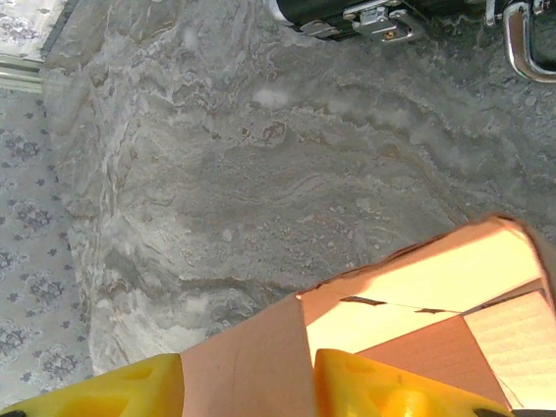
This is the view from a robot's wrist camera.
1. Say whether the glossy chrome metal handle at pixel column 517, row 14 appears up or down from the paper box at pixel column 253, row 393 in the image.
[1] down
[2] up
[2] up
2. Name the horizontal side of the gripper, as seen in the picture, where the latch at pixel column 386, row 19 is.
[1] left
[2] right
[2] right
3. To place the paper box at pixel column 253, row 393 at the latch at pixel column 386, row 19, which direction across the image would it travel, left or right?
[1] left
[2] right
[2] right
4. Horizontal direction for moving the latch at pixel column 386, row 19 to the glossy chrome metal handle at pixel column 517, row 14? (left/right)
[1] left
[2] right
[2] right
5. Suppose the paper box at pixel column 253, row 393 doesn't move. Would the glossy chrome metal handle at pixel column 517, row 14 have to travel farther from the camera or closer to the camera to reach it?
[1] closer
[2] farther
[1] closer
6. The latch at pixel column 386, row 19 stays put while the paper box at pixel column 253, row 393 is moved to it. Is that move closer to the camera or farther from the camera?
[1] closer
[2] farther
[2] farther
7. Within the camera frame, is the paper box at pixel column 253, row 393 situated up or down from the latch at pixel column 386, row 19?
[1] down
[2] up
[1] down
